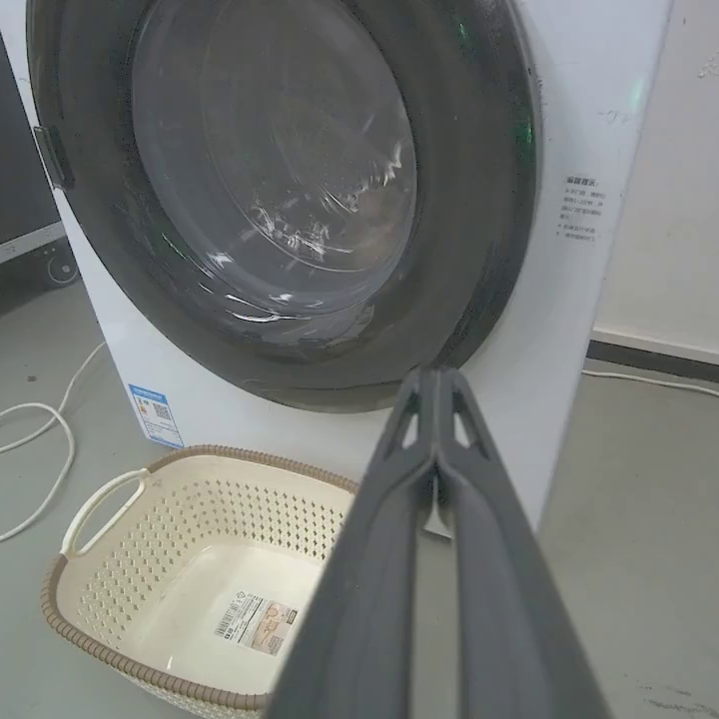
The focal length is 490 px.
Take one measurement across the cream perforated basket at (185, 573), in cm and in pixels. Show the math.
Physical size: about 25.2 cm
Edge pixels: (137, 684), (240, 449)
Size in the image = sqrt((240 - 137)^2 + (684 - 449)^2) = 257 px
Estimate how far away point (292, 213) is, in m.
0.50
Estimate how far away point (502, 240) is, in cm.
34.0
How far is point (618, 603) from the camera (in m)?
0.60
